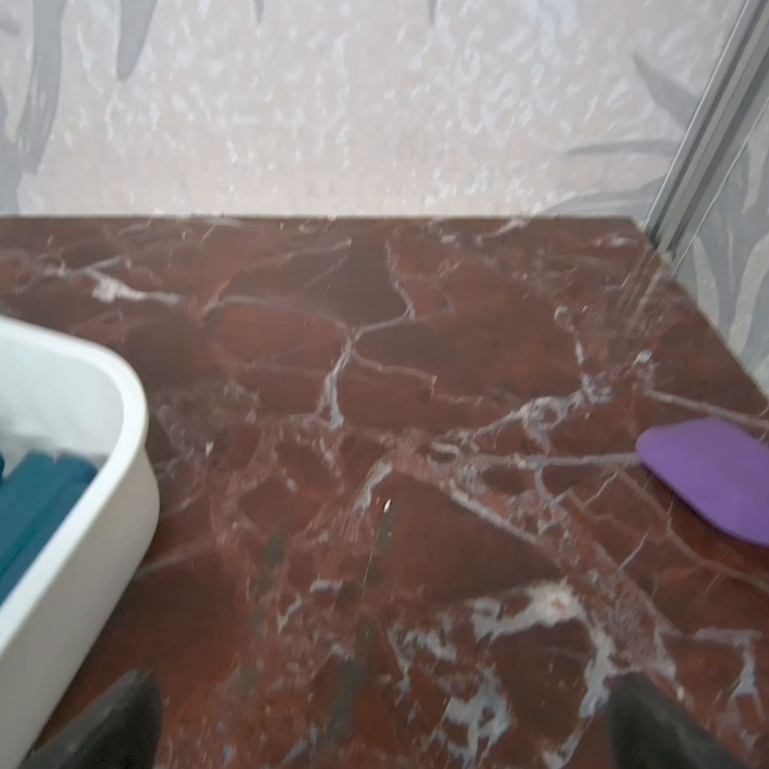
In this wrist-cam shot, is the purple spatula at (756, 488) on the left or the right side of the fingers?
right
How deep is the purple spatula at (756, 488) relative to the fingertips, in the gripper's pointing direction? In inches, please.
5.3 in
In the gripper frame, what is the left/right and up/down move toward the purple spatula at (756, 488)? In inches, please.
right: 7.3 in and down: 1.7 in
